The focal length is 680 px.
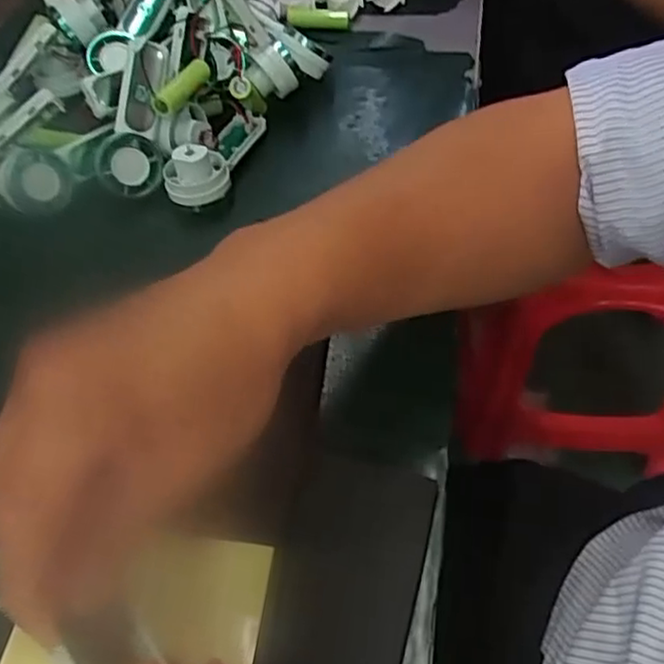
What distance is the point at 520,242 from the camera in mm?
317

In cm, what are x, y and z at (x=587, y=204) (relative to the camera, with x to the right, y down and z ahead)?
(11.7, -5.8, 31.2)

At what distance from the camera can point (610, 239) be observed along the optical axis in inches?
12.46

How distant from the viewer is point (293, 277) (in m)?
0.24

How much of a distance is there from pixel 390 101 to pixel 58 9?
9.51 inches

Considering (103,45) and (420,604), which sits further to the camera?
(103,45)

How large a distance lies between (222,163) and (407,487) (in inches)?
9.28

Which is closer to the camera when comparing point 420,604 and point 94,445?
point 94,445

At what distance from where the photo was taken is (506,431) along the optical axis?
101.1 centimetres

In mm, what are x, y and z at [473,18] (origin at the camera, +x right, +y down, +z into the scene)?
(112, -248, 539)

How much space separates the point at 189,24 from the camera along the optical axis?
42.0 centimetres

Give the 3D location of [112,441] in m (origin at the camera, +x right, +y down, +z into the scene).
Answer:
(-0.067, 0.033, 0.207)

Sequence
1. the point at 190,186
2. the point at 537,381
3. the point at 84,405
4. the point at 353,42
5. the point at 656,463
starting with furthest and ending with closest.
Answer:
1. the point at 537,381
2. the point at 656,463
3. the point at 353,42
4. the point at 190,186
5. the point at 84,405

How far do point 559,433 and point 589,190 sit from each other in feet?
2.49

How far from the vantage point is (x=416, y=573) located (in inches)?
11.60

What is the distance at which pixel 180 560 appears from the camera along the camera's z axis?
280 millimetres

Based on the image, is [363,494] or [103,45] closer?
[363,494]

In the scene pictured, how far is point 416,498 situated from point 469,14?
1.349ft

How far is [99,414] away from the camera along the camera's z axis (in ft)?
0.67

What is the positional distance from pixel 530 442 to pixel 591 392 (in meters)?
0.23

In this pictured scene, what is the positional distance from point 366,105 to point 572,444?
0.71m

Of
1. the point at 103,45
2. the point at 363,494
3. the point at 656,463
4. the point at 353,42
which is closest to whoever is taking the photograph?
the point at 363,494

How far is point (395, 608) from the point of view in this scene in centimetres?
28.8
